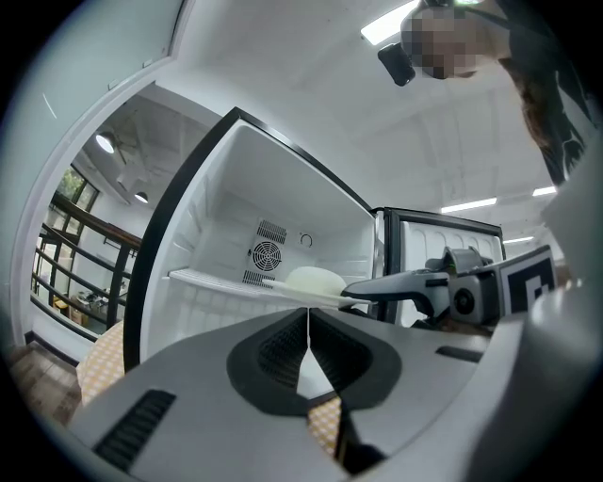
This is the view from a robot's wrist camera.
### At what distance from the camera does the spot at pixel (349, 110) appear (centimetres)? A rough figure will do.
158 cm.

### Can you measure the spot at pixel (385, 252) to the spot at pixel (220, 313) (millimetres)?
419 mm.

